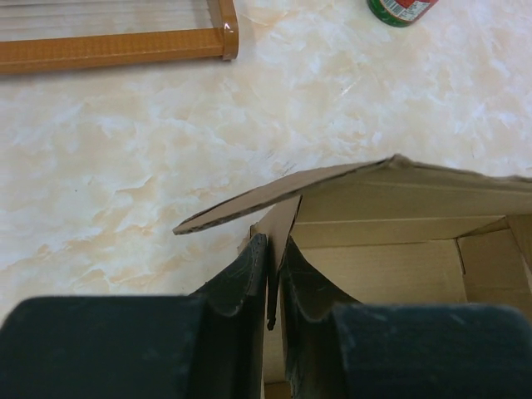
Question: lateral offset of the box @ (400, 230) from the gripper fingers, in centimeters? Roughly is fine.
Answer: right 9 centimetres

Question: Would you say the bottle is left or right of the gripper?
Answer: right

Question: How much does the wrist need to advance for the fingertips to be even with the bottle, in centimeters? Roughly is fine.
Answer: 24 centimetres

